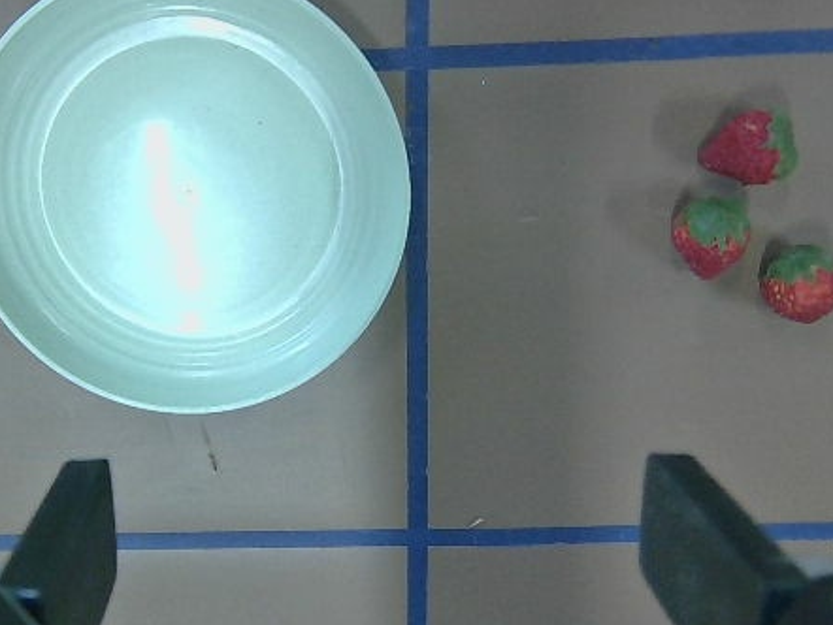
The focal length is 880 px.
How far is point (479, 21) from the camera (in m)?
0.38
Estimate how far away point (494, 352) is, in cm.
41.6
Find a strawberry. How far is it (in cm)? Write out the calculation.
Position in the image: (801, 285)
Opposite edges: (775, 256), (830, 311)
Apparent size = sqrt((830 - 775)^2 + (311 - 256)^2) = 78 px
Actual size ≈ 3.1 cm
Distance = focal length * actual size / apparent size = 880 * 3.1 / 78 = 35.0 cm
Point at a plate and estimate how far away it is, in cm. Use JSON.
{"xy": [181, 181], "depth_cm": 39.2}
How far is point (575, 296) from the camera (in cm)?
40.8
